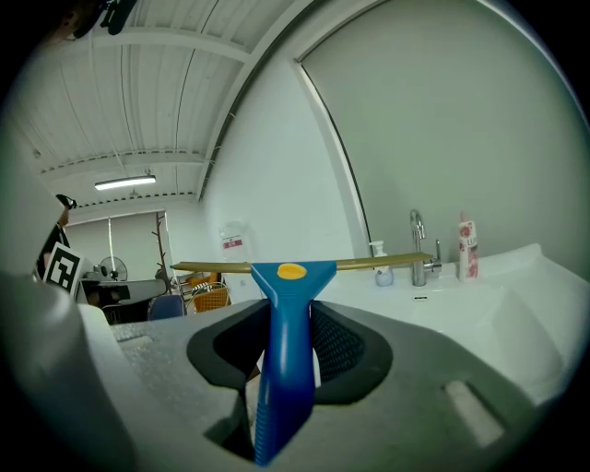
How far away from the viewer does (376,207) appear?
24.93 inches

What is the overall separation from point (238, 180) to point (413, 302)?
1.695 meters

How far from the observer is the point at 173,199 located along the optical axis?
3.011 metres

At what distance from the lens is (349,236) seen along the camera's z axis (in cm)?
60.6

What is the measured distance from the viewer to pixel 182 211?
10.453ft

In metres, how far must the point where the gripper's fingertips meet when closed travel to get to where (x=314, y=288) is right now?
0.027

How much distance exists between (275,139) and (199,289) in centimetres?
312.0

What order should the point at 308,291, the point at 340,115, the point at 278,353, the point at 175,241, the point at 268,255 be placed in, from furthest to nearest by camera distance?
the point at 175,241, the point at 268,255, the point at 340,115, the point at 308,291, the point at 278,353

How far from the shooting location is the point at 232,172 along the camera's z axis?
5.004 feet

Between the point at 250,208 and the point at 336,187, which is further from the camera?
the point at 250,208

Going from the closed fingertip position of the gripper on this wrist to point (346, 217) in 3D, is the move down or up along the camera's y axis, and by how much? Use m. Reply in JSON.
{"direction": "up", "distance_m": 0.135}

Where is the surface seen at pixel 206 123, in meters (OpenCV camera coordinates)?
(-1.219, -1.559, 1.439)

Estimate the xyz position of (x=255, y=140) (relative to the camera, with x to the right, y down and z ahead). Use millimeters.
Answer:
(-329, -836, 1065)

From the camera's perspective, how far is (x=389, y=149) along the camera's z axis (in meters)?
0.526

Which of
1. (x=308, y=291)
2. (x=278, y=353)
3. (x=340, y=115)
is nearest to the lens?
(x=278, y=353)

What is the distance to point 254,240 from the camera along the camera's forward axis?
4.356 feet

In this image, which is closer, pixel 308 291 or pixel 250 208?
pixel 308 291

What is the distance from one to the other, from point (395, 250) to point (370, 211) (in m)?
0.233

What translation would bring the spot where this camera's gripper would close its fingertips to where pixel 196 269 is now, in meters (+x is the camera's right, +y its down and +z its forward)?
(-0.111, -0.011, 0.041)

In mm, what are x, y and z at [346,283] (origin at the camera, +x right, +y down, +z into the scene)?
(248, 226, 607)

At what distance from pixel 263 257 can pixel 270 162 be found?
81.4 cm

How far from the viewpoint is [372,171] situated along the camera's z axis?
609mm

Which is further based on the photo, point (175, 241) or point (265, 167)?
point (175, 241)

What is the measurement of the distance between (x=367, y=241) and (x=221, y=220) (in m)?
2.139

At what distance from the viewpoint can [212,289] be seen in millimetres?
2468

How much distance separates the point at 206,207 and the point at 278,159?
3.001 meters

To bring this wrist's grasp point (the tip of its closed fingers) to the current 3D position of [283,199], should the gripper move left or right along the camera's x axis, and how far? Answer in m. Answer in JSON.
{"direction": "left", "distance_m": 0.058}
